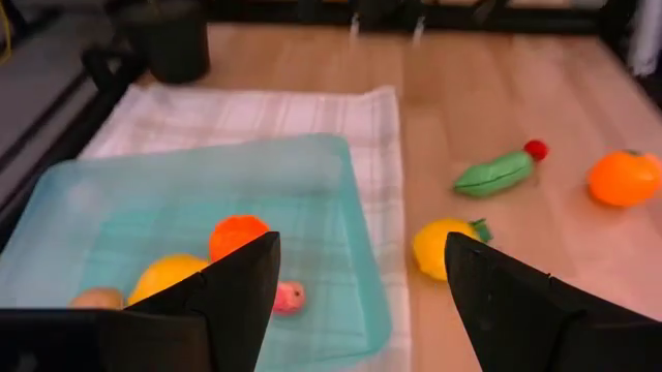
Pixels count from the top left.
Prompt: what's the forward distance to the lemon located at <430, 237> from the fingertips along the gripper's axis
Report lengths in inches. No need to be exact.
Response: ~6 inches

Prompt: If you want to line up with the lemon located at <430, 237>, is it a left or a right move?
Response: Right

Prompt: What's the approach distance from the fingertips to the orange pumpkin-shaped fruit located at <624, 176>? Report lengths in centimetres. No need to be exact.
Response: ~20 centimetres

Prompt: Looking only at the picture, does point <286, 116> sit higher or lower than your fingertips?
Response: Higher

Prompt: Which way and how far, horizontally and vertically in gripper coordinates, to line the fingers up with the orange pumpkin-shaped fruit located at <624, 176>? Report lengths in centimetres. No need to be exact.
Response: Right by 26 centimetres, down by 4 centimetres

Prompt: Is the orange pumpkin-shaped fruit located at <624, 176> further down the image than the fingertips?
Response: No

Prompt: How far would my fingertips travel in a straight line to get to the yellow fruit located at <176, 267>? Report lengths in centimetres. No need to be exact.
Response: ~20 centimetres

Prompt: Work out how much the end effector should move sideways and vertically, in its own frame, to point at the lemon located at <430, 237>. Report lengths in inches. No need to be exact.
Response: Right by 3 inches, down by 3 inches

